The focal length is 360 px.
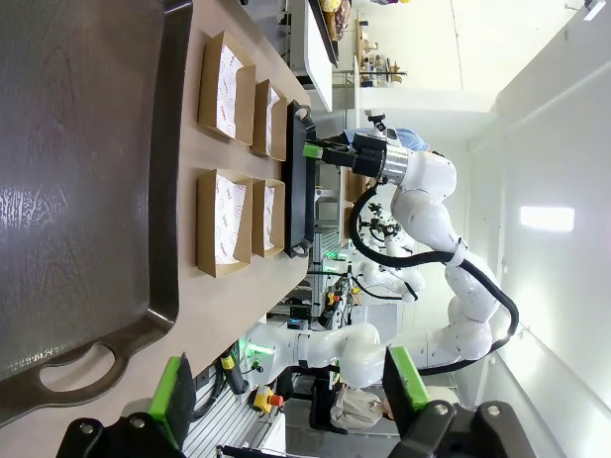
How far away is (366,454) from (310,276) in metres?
2.544

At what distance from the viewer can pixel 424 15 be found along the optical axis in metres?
3.963

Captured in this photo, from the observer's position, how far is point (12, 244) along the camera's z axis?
0.607 ft

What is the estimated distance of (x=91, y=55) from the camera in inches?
9.50

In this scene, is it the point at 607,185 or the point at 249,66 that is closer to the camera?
the point at 249,66

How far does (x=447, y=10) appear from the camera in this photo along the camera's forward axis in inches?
150.76

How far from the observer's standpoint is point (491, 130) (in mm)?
4014

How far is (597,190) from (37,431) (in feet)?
9.275

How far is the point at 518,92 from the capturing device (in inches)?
125.58

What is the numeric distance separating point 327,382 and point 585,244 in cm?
245.9

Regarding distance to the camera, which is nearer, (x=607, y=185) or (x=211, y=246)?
(x=211, y=246)

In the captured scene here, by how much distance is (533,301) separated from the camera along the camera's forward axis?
2758 mm

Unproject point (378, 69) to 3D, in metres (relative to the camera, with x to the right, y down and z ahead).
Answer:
(0.966, -2.109, 4.353)

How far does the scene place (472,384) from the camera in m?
3.864

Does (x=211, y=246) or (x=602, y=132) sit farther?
(x=602, y=132)

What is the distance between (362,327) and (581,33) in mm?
2742

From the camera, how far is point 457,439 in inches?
3.35

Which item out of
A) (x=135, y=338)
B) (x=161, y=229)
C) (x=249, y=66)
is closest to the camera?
(x=135, y=338)

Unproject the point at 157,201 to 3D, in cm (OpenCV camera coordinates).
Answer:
(-15.4, -3.0, 35.3)

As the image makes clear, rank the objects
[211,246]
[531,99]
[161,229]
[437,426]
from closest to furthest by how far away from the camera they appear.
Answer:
[437,426]
[161,229]
[211,246]
[531,99]

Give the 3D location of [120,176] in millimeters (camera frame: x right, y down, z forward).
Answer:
(-173, -50, 302)

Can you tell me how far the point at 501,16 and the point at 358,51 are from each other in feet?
6.613

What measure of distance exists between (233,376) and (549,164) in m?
3.078
